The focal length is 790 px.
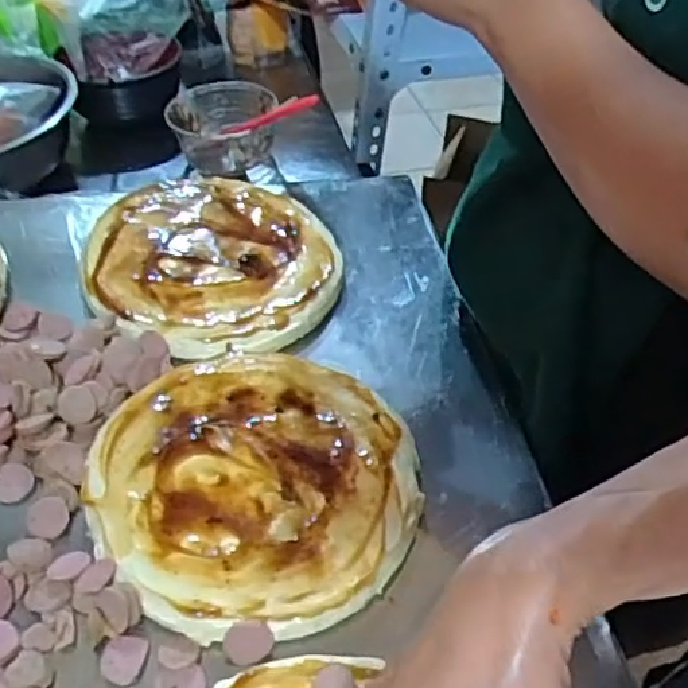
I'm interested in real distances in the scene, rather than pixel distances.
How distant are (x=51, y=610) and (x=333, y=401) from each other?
213mm

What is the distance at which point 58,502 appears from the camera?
480mm

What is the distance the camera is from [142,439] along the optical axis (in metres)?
0.501

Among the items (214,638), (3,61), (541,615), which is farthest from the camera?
(3,61)

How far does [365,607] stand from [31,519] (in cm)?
20.4

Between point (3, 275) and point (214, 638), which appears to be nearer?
point (214, 638)

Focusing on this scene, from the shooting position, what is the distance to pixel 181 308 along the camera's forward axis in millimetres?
593

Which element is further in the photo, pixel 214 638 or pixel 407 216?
pixel 407 216

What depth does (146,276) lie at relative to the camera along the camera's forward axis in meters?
0.605

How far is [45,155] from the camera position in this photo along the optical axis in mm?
860

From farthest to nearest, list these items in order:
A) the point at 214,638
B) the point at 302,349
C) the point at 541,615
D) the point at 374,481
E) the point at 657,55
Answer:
the point at 302,349 > the point at 374,481 > the point at 214,638 > the point at 657,55 > the point at 541,615

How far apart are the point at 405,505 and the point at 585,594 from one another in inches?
9.16

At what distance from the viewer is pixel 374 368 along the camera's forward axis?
587 mm

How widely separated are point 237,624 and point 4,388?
221 millimetres

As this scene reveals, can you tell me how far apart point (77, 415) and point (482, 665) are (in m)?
0.350

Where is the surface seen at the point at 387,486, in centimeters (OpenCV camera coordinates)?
(2.6, 8.8, 48.7)

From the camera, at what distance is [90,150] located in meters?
0.949

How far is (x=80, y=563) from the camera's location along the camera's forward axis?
455 mm

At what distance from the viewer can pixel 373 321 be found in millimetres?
616

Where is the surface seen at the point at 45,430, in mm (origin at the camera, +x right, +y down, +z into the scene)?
(-191, 55, 508)

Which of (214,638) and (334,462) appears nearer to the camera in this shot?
(214,638)

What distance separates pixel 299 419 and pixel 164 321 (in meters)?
0.135

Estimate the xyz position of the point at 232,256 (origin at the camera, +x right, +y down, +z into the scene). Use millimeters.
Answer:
(-89, -70, 632)
